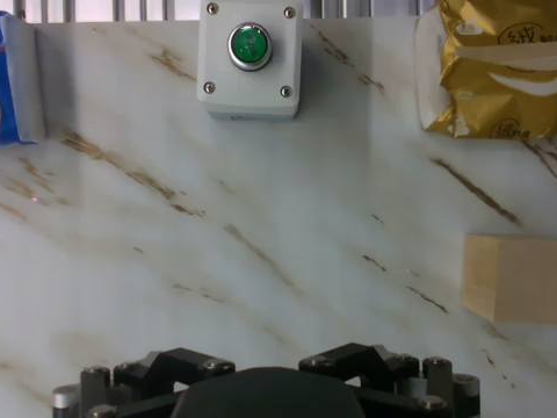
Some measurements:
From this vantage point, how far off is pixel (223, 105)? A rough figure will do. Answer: About 35 centimetres from the camera.
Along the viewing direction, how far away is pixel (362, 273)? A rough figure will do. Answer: I'd estimate 43 centimetres.
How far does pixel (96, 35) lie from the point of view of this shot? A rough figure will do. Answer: Maybe 42 centimetres.
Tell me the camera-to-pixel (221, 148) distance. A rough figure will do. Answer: Roughly 42 centimetres from the viewpoint.
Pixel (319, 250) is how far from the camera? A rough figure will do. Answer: The camera is 42 centimetres from pixel (319, 250).
